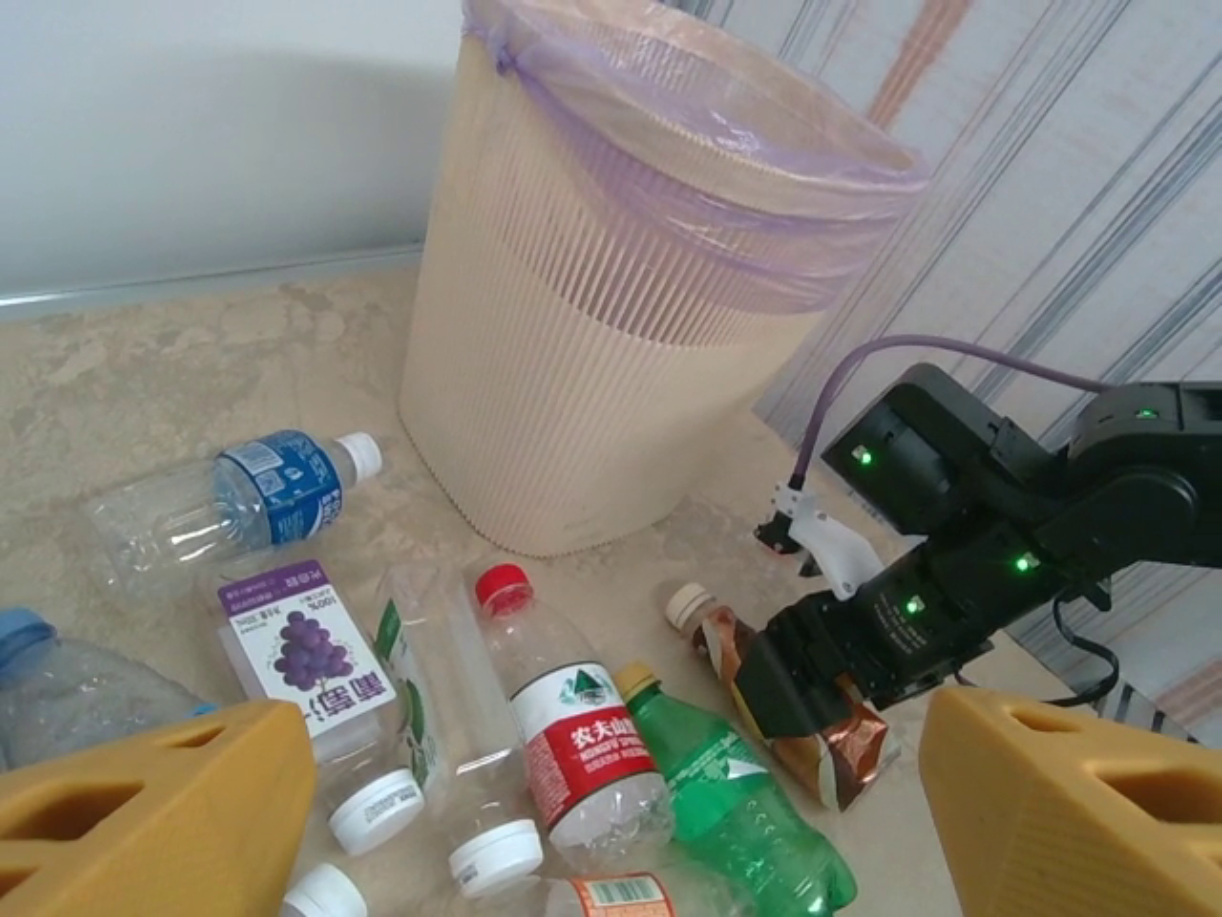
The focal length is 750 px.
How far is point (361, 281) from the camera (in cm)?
67.2
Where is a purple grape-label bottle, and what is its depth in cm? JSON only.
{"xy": [308, 652], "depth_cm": 36.3}
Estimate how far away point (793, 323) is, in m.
0.430
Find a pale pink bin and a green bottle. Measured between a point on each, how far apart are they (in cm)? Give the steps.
Pale pink bin: at (575, 344), depth: about 39.4 cm
Green bottle: at (736, 805), depth: about 37.6 cm
Offset across the image: about 24.9 cm
Depth offset = 39.4 - 37.6 = 1.8 cm
Total distance = sqrt(offset across the image^2 + depth offset^2) = sqrt(24.9^2 + 1.8^2) = 25.0 cm
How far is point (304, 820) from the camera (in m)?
0.094
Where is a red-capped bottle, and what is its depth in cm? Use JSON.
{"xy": [575, 734], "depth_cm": 35.9}
